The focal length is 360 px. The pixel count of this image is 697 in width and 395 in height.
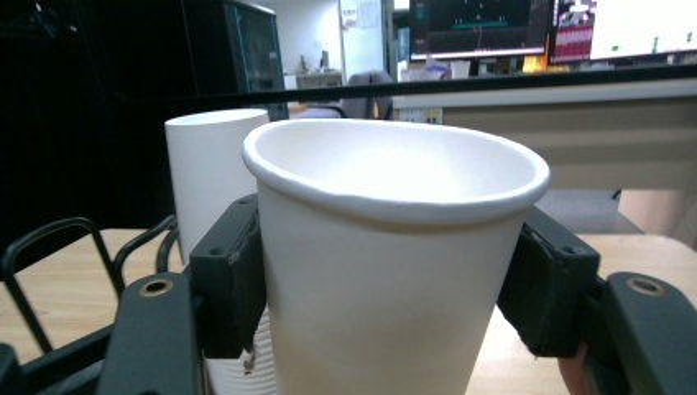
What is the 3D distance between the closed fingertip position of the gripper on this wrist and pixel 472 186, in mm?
31

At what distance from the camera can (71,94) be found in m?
1.150

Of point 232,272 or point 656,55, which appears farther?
point 656,55

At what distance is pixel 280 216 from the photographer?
0.208ft

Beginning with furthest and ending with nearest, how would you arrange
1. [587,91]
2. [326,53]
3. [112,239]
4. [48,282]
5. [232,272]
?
[326,53], [587,91], [112,239], [48,282], [232,272]

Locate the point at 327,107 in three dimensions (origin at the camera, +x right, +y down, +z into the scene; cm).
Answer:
(-18.6, -84.6, 339.6)

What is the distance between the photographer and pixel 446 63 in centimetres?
166.5

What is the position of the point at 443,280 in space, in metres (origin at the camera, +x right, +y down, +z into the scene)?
(0.016, 0.014, 0.060)

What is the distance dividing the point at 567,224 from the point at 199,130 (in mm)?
2065

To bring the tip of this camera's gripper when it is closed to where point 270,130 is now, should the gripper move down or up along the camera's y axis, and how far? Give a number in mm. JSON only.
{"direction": "up", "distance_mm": 22}

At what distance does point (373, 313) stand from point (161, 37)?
138.2cm

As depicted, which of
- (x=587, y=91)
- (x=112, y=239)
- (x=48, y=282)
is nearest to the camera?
(x=48, y=282)

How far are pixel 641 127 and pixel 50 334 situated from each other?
173.3 centimetres

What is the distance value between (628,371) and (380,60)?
4886 millimetres

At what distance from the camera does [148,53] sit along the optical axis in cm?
118.8

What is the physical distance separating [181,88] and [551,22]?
5.050ft

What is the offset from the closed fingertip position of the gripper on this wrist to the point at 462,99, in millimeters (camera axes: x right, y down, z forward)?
(437, -384, 1269)

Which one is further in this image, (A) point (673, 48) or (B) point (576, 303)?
(A) point (673, 48)

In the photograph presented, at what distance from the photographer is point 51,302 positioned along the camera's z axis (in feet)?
1.277

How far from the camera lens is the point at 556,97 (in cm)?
132.6

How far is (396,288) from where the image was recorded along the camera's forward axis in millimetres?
60

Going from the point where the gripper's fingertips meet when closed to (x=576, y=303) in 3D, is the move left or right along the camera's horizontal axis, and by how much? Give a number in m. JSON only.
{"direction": "right", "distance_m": 0.036}

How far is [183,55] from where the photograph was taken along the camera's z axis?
3.923 ft

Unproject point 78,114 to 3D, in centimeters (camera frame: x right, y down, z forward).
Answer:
(-89.2, -27.4, 117.4)

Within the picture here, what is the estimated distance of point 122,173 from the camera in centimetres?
126.9

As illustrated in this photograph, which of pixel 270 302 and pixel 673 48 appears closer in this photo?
pixel 270 302

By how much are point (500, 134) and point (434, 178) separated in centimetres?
145.1
